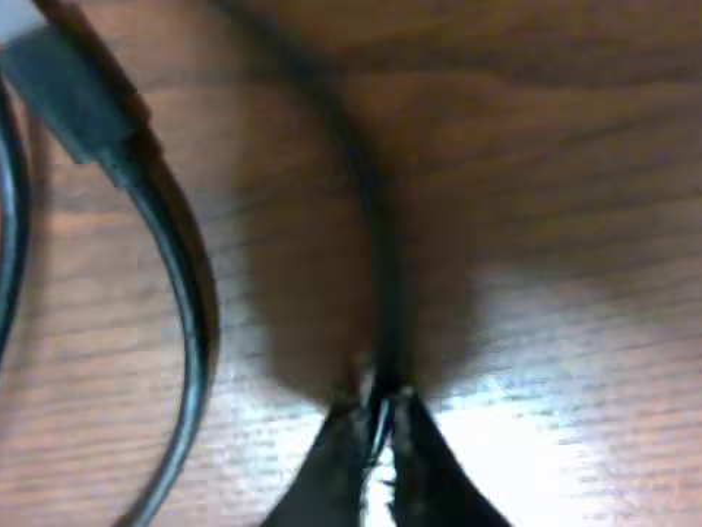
The plug seen at [70, 101] and pixel [654, 312]: distance in centimeters? If something is missing from the image, reply 'null'.
Answer: About 10.7cm
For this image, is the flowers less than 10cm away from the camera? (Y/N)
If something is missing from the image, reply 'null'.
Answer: null
